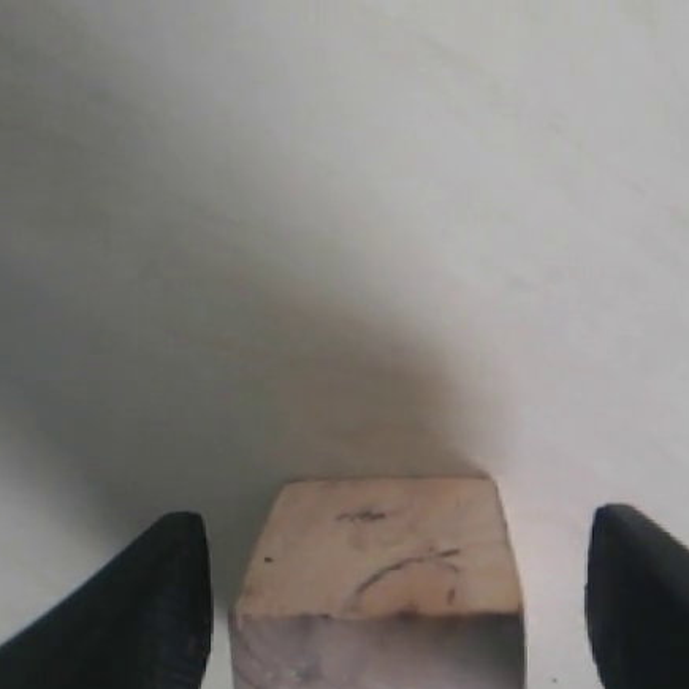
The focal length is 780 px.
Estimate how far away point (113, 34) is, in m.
0.123
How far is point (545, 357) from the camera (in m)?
0.134
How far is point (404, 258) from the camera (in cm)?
13.1
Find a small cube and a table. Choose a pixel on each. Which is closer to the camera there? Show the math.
Small cube: at (379, 594), depth ≈ 10.6 cm
Table: at (597, 238), depth ≈ 12.8 cm
Depths: 10.6 < 12.8
Answer: small cube
